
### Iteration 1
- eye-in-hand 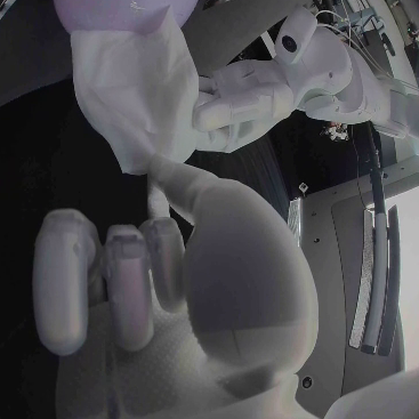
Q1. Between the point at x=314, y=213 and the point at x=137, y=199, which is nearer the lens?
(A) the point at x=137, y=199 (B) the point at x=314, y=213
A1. (A) the point at x=137, y=199

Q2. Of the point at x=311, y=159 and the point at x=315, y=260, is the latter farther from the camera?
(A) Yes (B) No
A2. (B) No

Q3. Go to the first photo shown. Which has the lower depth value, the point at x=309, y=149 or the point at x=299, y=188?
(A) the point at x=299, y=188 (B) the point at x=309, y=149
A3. (B) the point at x=309, y=149


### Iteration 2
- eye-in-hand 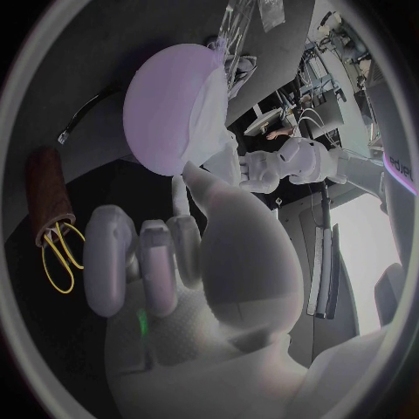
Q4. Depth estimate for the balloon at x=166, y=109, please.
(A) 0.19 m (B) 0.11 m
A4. (B) 0.11 m

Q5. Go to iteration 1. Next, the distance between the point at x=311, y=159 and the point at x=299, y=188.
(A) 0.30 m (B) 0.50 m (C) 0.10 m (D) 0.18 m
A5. (B) 0.50 m

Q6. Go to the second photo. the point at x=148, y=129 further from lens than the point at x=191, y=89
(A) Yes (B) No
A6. (A) Yes

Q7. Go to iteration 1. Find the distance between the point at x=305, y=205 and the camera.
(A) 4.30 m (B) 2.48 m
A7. (B) 2.48 m

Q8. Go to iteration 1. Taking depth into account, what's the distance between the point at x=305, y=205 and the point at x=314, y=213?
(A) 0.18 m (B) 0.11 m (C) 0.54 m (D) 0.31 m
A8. (D) 0.31 m

